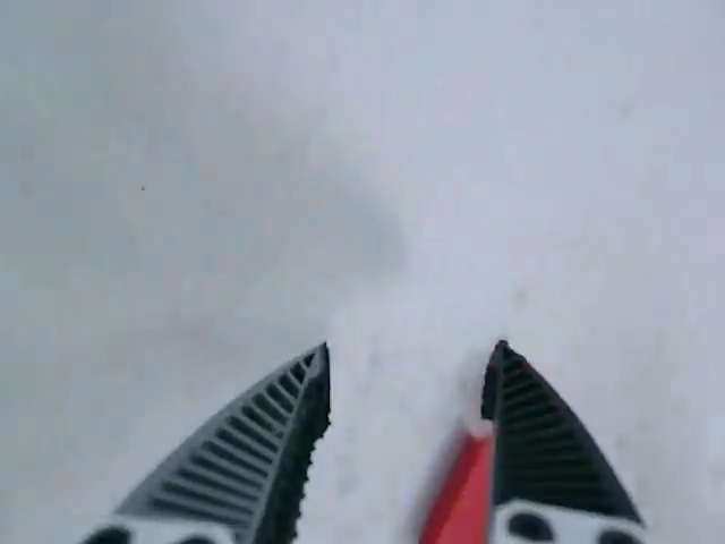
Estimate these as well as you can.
please estimate depth for pixel (142,25)
A rough figure will do. Reply in plain English.
14 cm.
Distance, pixel (142,25) to the red triangle at pixel (458,499)? A rough figure will do. Reply in plain English.
That's roughly 16 cm.
Where along the depth axis is pixel (466,228), counting from the camera? A rough figure will do. Reply in plain English.
Roughly 17 cm from the viewpoint.
Range to the red triangle at pixel (458,499)? A rough figure will do. Reply in plain English.
Close to 15 cm.
how far past pixel (289,186) is pixel (627,273), depth-wise
A rough figure will do. Reply in plain English.
Roughly 3 cm farther from the camera.
